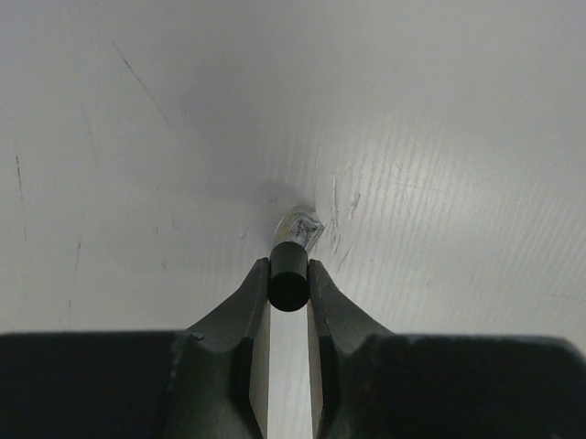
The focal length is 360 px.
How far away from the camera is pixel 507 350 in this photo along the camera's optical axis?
3.3 cm

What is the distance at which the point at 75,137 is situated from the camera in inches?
6.65

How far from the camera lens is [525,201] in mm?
175

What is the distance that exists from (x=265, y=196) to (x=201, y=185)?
31 millimetres

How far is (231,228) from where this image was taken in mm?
183

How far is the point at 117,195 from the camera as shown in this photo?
7.02 inches

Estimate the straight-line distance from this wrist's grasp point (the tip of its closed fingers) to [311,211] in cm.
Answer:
3.9

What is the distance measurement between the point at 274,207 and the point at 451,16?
11.3 cm

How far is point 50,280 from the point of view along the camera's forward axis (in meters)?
0.196

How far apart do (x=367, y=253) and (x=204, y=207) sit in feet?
0.283

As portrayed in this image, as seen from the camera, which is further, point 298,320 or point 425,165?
point 298,320

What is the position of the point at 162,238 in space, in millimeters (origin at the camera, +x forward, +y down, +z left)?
(186, 7, 69)

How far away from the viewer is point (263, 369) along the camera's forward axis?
0.304 ft

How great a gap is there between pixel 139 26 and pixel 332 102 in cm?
8.9

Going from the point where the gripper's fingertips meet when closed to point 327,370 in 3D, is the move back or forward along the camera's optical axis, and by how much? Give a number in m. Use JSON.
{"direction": "back", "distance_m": 0.097}

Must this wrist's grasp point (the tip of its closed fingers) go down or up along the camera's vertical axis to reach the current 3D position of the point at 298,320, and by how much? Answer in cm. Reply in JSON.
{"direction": "down", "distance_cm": 3.6}

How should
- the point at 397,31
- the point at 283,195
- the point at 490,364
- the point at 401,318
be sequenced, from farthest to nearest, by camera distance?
the point at 401,318 > the point at 283,195 > the point at 397,31 > the point at 490,364

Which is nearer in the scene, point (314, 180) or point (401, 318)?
point (314, 180)

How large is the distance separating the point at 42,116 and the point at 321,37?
13.3 cm

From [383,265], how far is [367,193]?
41mm

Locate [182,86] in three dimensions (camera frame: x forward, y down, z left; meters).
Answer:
(0.160, -0.062, 0.050)

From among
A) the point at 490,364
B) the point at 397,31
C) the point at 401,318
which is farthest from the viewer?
the point at 401,318

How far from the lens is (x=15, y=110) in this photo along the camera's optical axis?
0.165 m

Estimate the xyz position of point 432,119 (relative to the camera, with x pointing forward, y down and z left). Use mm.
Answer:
(163, -48, -63)

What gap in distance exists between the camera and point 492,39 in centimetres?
15.1

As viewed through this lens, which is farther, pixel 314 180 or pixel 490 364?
pixel 314 180

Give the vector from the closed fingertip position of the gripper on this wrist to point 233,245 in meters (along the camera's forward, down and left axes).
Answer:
(0.037, -0.007, 0.030)
